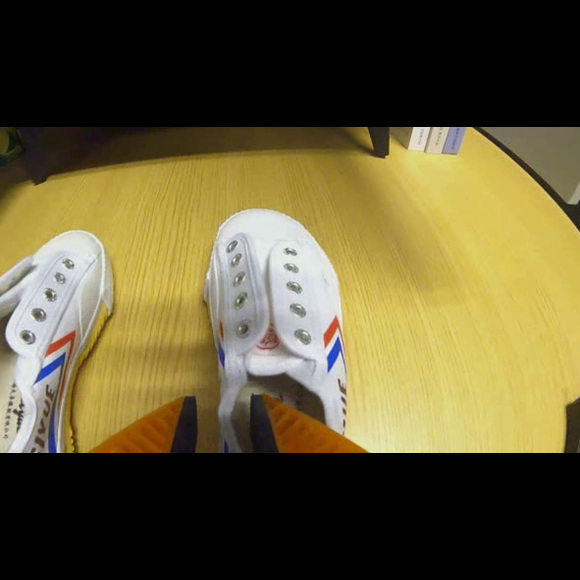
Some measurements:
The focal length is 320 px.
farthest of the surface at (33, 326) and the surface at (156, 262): the surface at (156, 262)
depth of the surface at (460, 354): 9 inches
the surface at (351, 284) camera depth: 10 inches
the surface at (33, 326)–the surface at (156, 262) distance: 5 inches
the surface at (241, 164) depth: 13 inches
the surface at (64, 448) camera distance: 5 inches
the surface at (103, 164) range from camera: 13 inches
